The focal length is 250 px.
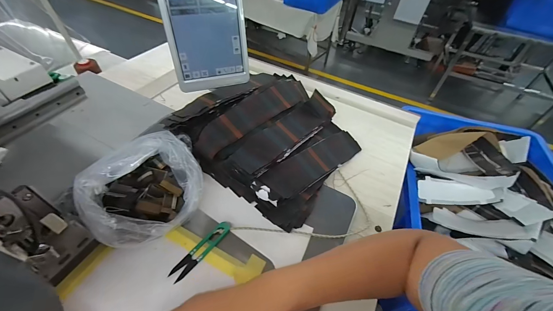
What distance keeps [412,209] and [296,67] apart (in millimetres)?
1931

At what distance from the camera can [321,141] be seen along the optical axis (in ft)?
1.694

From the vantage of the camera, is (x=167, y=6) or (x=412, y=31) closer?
(x=167, y=6)

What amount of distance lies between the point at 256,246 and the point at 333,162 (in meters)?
0.221

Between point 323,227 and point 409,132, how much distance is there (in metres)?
0.367

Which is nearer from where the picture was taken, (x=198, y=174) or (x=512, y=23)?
(x=198, y=174)

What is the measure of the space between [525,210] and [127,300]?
2.229 ft

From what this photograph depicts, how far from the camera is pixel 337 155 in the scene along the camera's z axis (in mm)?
513

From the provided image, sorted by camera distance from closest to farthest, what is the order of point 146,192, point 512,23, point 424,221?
1. point 146,192
2. point 424,221
3. point 512,23

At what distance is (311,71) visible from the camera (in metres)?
2.184

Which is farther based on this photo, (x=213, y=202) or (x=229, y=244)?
(x=213, y=202)

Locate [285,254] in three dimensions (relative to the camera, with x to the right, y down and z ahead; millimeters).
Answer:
(13, 151, 379)

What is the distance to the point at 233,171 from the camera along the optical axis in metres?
0.425

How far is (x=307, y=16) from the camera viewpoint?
6.182ft

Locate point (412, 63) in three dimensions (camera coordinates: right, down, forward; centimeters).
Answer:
(133.8, -90.1, 245.7)

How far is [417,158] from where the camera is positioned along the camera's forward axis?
542mm

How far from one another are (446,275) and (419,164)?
0.342m

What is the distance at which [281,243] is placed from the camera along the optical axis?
39.0 cm

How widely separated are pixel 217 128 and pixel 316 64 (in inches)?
88.28

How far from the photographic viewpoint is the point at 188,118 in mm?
482

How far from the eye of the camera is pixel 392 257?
0.981 feet

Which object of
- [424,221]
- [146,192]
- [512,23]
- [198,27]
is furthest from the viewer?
[512,23]

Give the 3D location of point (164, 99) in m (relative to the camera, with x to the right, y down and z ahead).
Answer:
(-0.282, -0.141, 0.630)
